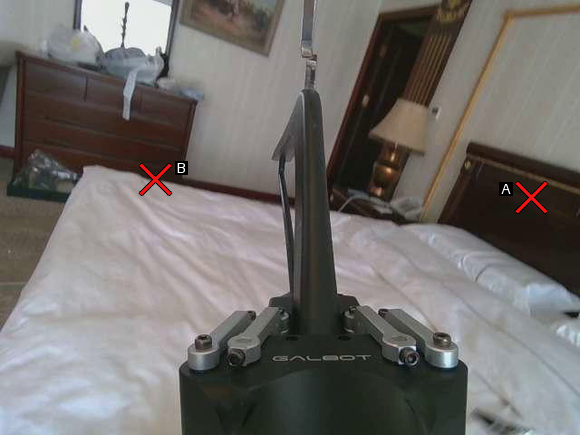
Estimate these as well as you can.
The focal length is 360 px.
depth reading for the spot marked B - 2.91 meters
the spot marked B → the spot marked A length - 2.61 meters
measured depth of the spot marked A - 1.90 meters
